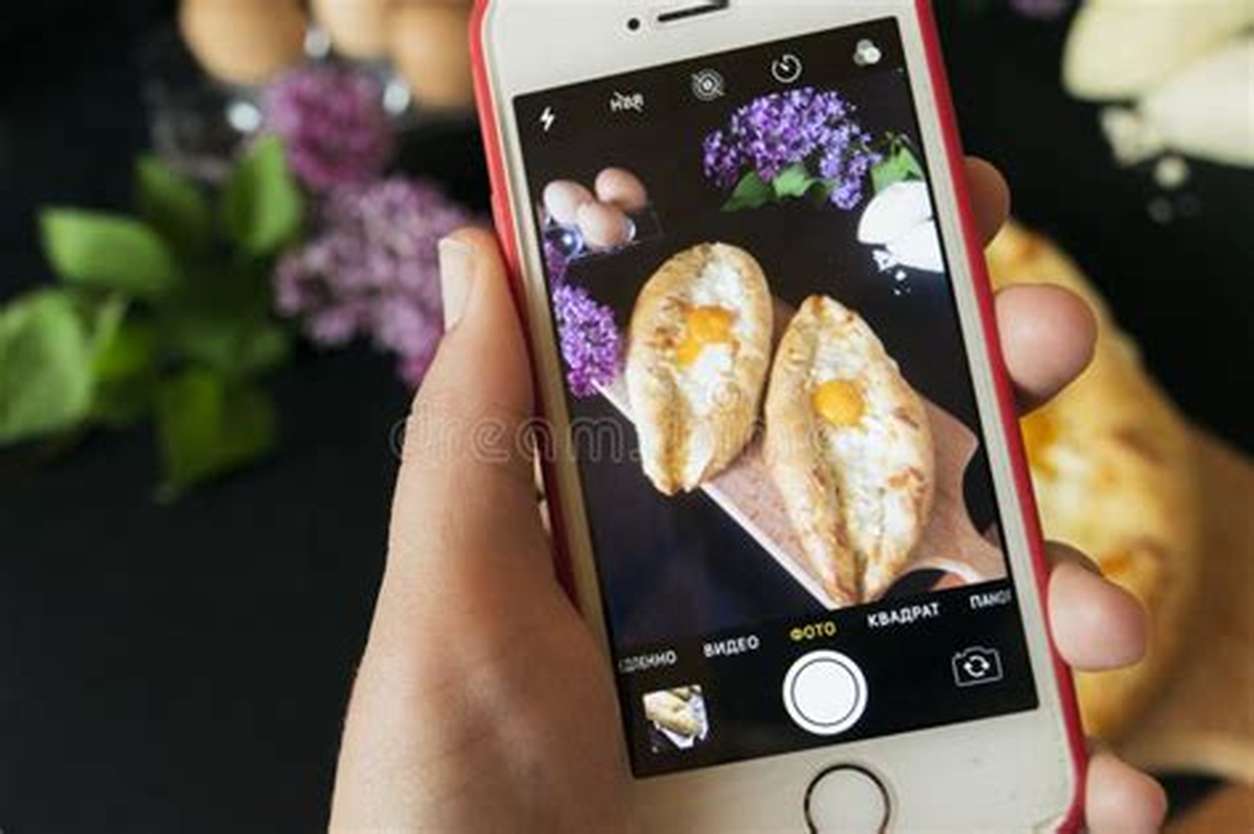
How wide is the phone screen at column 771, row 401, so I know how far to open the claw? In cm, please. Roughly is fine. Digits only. 5
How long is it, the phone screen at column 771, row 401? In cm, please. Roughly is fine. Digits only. 9
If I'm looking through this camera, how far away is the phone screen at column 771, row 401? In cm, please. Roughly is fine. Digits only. 28
